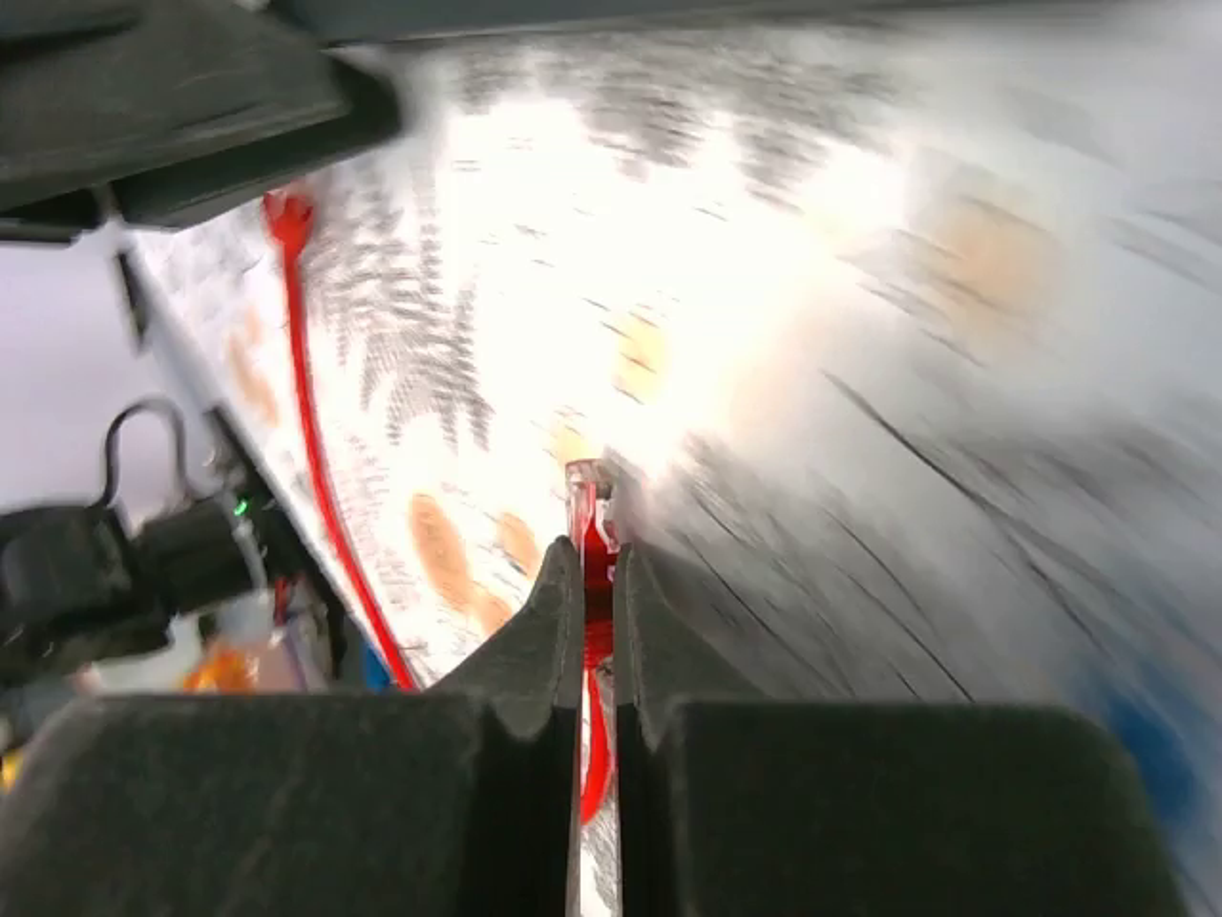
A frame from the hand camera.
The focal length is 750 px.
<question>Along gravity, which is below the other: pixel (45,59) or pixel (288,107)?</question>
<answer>pixel (288,107)</answer>
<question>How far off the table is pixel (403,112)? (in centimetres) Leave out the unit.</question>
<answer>0.0</answer>
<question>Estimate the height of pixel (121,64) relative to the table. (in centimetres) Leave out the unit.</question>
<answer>5.6</answer>
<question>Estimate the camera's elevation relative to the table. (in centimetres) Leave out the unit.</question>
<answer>8.5</answer>
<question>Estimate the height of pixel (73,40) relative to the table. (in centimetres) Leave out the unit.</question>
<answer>6.1</answer>
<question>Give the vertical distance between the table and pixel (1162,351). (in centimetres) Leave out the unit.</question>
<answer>0.0</answer>
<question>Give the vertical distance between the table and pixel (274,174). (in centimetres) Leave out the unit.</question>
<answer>2.7</answer>
